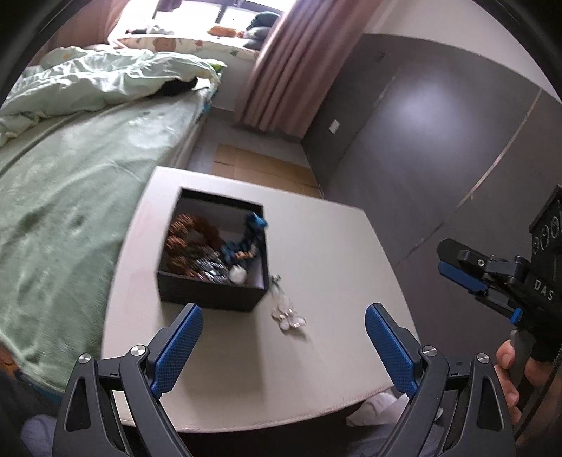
how far away is the black box located at (x=210, y=297) from the camera in this shot
(in metres) 0.188 meters
From the camera, how far is pixel (x=373, y=336) (metres)? 0.094 meters
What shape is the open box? Rectangular
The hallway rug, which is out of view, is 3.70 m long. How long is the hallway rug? 3.70 m
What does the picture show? A bedroom with a white table holding an open black box of small items, seen between two gripper fingers with blue pads, beside a bed with a green cover.
What's the distance to the white table located at (x=334, y=253) from the camera position (metres)? 0.336 meters
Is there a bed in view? Yes, on the left
